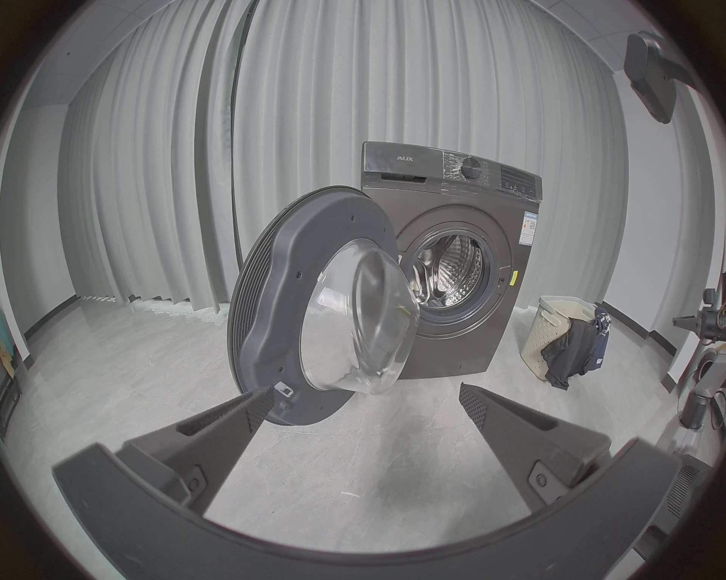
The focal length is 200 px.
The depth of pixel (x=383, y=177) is 474 mm.
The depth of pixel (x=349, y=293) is 254 mm.
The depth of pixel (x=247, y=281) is 199 mm.
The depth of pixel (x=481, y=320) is 653 mm.
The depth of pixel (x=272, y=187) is 918 mm.
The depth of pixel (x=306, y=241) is 222 mm.
